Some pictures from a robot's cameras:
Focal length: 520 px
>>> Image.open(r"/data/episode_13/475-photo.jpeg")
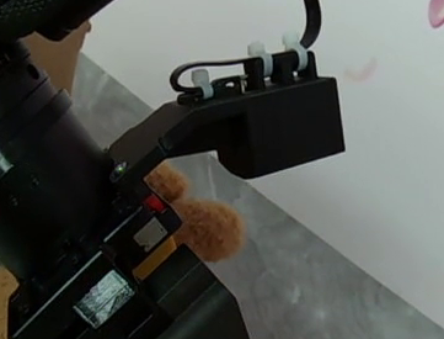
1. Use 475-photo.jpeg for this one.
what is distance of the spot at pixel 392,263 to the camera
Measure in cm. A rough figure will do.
Approximately 53 centimeters.
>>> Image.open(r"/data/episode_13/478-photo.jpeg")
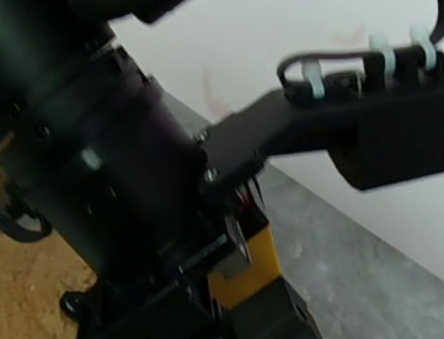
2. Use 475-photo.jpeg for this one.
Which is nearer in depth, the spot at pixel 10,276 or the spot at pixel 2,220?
The spot at pixel 2,220.
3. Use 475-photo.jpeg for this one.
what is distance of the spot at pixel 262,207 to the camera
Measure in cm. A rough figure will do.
Approximately 59 centimeters.
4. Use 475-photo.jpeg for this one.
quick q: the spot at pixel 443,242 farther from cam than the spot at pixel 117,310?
Yes.
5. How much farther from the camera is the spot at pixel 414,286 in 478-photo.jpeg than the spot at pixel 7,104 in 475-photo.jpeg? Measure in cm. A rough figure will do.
37 centimeters.
